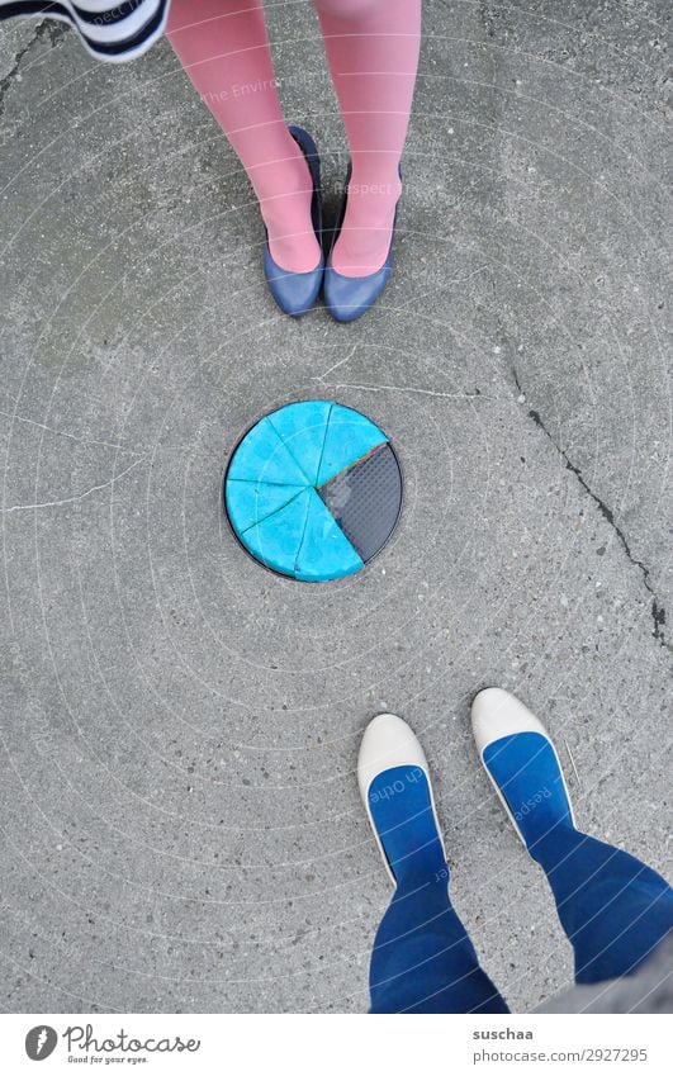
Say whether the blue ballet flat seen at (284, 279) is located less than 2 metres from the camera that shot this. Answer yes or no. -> Yes
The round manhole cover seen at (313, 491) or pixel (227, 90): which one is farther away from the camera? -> round manhole cover seen at (313, 491)
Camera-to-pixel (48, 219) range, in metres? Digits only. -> 1.30
